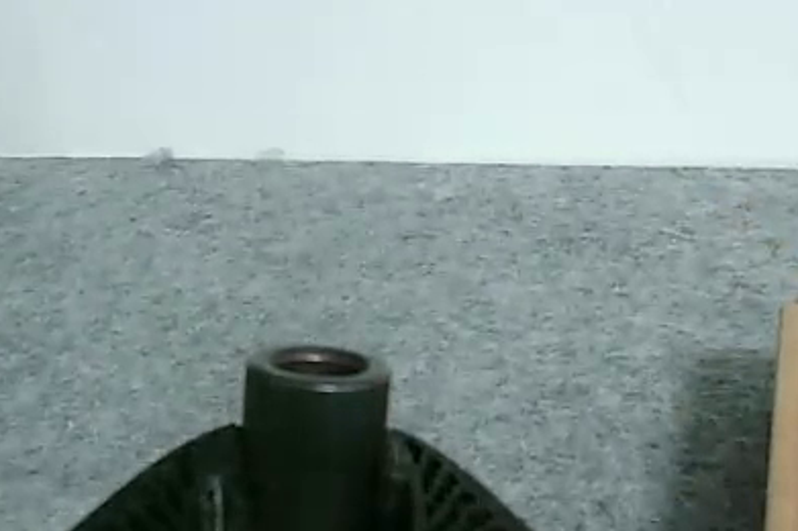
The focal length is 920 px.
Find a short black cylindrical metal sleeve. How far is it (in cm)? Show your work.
Position in the image: (317, 399)
Edge pixels: (241, 493), (373, 503)
Span in pixels = sqrt((373 - 241)^2 + (503 - 493)^2) = 132 px
Real span: about 1.8 cm
Distance from the camera = focal length * real span / span in pixels = 920 * 1.8 / 132 = 12.5 cm
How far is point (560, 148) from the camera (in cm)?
44.2
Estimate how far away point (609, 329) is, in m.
0.335
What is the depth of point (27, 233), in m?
0.442
